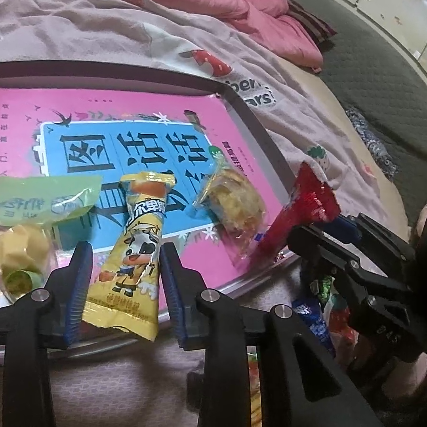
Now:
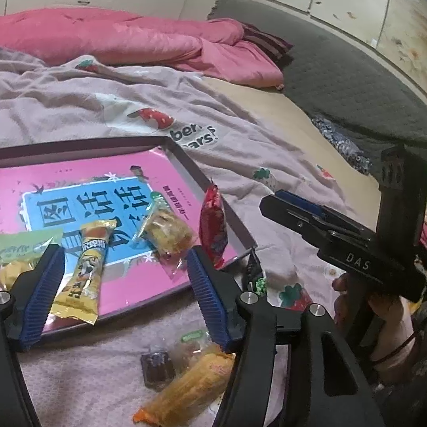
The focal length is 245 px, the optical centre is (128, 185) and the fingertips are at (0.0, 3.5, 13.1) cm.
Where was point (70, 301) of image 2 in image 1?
[115, 299]
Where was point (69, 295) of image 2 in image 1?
[115, 289]
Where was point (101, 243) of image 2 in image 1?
[161, 207]
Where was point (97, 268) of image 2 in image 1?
[157, 248]
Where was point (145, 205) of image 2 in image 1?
[204, 161]
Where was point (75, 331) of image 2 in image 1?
[117, 348]
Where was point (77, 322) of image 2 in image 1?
[124, 335]
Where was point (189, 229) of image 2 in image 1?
[260, 201]
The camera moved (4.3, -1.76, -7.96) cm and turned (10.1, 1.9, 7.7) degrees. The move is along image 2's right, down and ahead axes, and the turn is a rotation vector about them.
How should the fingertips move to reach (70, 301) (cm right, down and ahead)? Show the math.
Match in image 1: (115, 299)
Lens distortion: too large to triangulate
Estimated depth ≈ 17.5 cm
Right of the camera ≈ -4.6 cm
Down from the camera ≈ 9.1 cm
Offset = (right, down, depth) - fingertips = (-4.6, 9.1, 17.5) - (0.0, 3.5, 13.1) = (-4.6, 5.6, 4.4) cm
Would closing now pinch that exact spot? no
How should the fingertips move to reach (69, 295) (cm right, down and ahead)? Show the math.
Match in image 1: (115, 289)
Lens distortion: too large to triangulate
Estimated depth ≈ 17.8 cm
Right of the camera ≈ -4.7 cm
Down from the camera ≈ 8.7 cm
Offset = (right, down, depth) - fingertips = (-4.7, 8.7, 17.8) - (0.0, 3.5, 13.1) = (-4.7, 5.2, 4.7) cm
Would closing now pinch that exact spot? no
